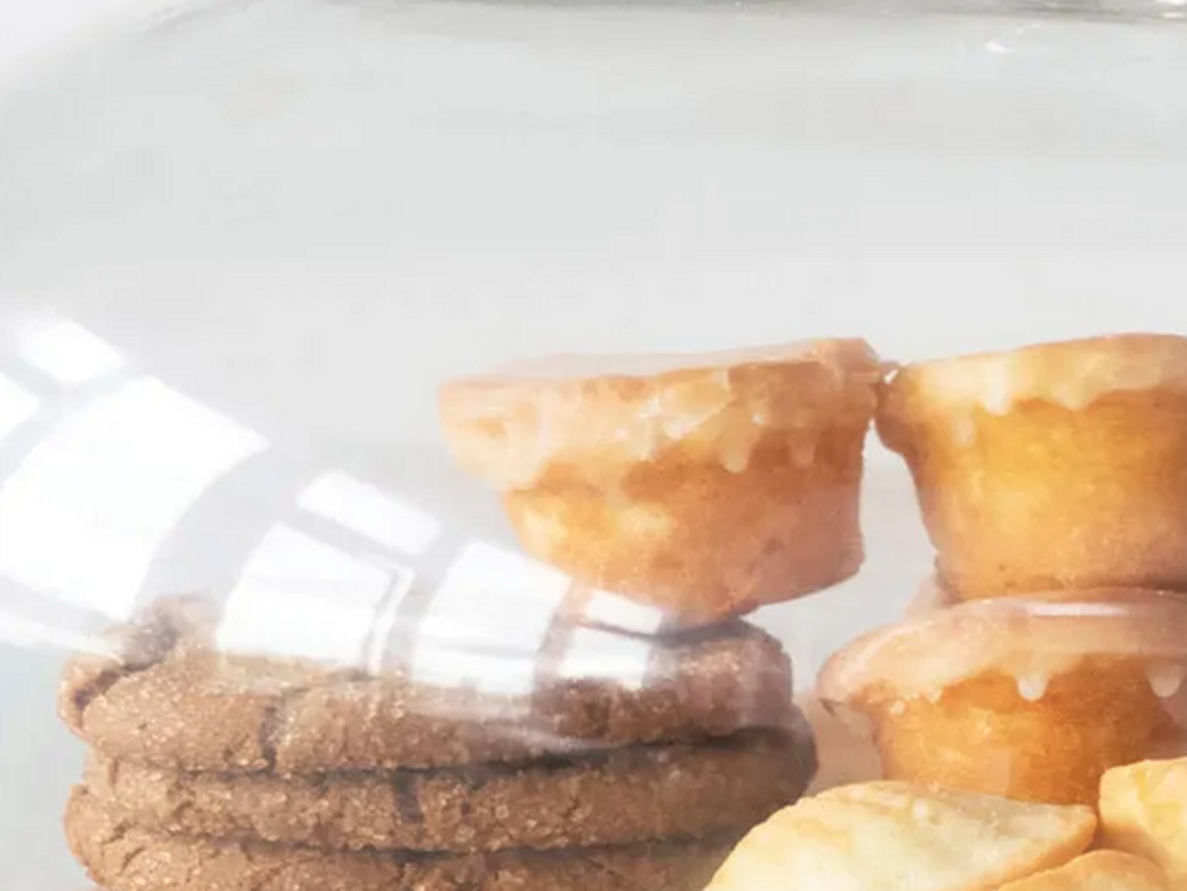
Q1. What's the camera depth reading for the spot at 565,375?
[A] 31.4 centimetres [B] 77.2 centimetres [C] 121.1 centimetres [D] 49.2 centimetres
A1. [D] 49.2 centimetres

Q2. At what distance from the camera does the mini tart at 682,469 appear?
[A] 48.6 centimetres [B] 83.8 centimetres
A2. [A] 48.6 centimetres

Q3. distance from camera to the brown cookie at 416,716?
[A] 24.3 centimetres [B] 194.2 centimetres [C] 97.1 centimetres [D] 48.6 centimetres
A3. [D] 48.6 centimetres

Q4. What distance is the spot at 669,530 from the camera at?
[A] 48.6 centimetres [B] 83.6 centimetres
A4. [A] 48.6 centimetres

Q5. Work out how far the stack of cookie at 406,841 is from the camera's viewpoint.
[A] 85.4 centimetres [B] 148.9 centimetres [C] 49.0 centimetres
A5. [C] 49.0 centimetres

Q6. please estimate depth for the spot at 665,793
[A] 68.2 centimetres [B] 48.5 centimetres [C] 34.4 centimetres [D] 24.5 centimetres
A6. [B] 48.5 centimetres

